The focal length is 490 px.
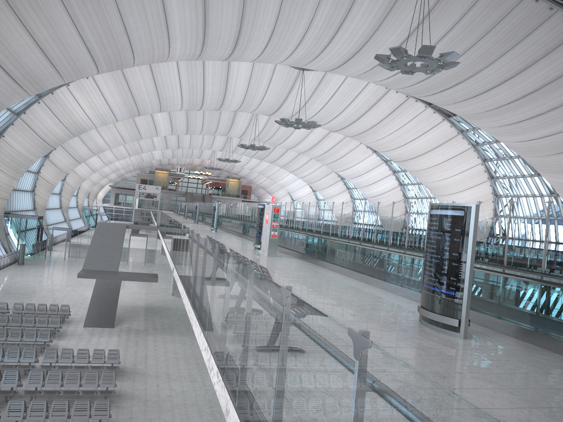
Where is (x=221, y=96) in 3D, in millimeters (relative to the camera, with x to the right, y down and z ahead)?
(-5547, -10660, 45341)

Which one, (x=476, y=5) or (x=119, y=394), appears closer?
(x=119, y=394)

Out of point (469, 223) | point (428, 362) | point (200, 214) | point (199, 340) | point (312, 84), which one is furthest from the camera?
point (200, 214)

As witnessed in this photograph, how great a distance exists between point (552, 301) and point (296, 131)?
2320 inches

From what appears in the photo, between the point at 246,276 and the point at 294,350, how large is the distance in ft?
4.35

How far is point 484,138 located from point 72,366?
4105 cm

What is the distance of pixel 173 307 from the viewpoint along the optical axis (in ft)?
101

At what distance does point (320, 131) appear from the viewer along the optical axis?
63885 millimetres

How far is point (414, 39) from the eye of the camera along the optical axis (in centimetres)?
2871

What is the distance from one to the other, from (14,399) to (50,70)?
17.9 meters

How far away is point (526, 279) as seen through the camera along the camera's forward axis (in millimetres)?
7159

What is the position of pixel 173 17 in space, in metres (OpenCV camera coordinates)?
(-5.65, -10.10, 25.48)

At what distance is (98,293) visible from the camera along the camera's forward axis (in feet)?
89.5

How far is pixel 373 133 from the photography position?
50.7 metres

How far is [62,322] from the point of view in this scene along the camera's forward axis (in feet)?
80.4

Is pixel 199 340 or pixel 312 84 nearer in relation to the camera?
pixel 199 340

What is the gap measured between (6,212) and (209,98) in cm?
2338

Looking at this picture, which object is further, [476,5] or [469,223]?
[476,5]

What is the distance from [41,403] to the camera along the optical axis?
13.0 m

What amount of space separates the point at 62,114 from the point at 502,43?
111 ft

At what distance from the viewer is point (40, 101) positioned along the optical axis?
3891cm

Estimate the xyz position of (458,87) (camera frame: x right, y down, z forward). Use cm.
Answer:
(1198, -837, 3293)

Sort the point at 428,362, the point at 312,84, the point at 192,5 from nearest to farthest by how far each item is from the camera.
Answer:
the point at 428,362, the point at 192,5, the point at 312,84
